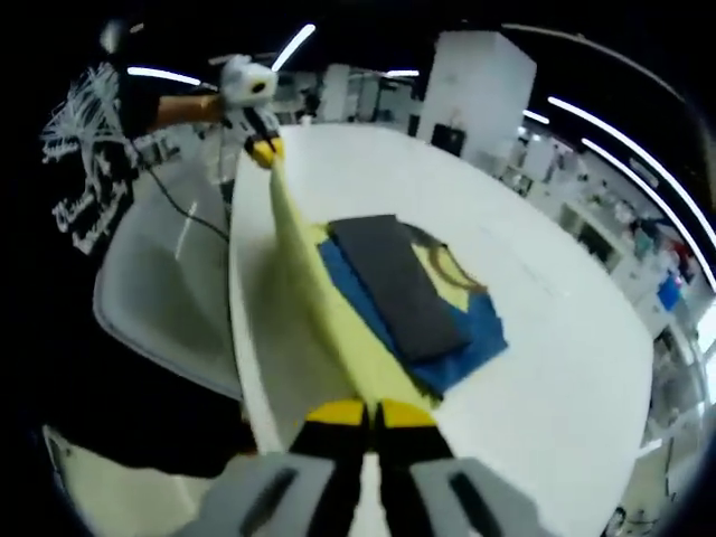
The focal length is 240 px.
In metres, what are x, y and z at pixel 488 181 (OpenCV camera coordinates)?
(0.574, -0.519, 0.929)

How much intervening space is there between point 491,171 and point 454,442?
3291 millimetres

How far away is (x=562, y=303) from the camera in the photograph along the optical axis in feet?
1.253

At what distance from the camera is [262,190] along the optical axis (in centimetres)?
49.7

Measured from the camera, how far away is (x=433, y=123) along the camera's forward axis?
8.033ft

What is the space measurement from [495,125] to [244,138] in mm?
3178

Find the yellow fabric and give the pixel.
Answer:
(323, 324)

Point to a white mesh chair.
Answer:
(168, 302)

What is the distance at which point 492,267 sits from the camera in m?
0.414

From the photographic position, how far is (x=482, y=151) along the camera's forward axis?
2308mm

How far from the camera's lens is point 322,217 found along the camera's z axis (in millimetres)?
436

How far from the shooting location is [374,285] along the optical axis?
31.9 centimetres

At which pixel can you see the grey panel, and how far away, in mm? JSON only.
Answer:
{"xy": [397, 285], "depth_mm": 325}

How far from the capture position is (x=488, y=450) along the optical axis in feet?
0.604

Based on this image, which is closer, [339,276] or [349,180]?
[339,276]

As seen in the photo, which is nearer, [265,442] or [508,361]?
[265,442]

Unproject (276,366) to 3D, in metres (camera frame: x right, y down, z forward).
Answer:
(-0.094, 0.079, 0.223)

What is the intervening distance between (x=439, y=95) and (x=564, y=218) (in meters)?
2.160

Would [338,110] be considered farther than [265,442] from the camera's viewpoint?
Yes

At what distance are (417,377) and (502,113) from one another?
338.0cm
